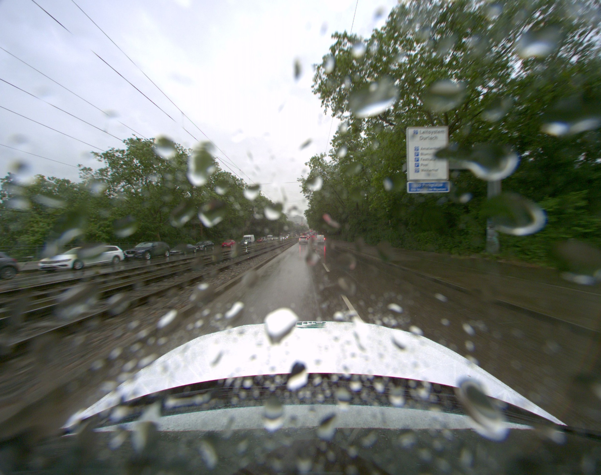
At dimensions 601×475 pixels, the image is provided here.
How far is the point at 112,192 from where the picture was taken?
91.0ft

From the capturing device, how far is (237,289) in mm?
6697

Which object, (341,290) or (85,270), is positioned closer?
(341,290)

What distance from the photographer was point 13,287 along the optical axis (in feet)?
23.6

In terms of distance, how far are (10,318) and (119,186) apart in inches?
1287

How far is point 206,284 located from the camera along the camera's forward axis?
6.98 meters

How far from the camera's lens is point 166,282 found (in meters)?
7.64

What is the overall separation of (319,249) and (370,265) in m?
30.1

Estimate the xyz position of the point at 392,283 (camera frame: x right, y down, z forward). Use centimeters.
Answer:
(272, 144, 692)

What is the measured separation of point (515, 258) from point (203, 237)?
46990 mm

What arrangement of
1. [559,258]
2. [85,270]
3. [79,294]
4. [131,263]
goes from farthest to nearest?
1. [131,263]
2. [85,270]
3. [559,258]
4. [79,294]

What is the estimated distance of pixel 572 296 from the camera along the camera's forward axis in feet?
15.2

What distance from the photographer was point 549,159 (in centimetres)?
1127

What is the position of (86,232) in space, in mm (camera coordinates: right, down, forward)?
(-22543, -411, 23219)

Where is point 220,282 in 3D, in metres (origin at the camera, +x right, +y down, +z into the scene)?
(-2.64, 1.43, 7.06)

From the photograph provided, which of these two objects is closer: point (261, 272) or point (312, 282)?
point (312, 282)

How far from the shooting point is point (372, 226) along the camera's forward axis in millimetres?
30731

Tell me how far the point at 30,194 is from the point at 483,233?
2643 inches

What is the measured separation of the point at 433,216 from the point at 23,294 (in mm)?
18644

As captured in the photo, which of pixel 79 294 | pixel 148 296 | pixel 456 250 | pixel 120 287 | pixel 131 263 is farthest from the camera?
pixel 131 263

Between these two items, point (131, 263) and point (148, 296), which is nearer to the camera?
point (148, 296)

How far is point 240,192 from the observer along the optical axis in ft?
173

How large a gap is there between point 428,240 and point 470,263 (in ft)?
12.7
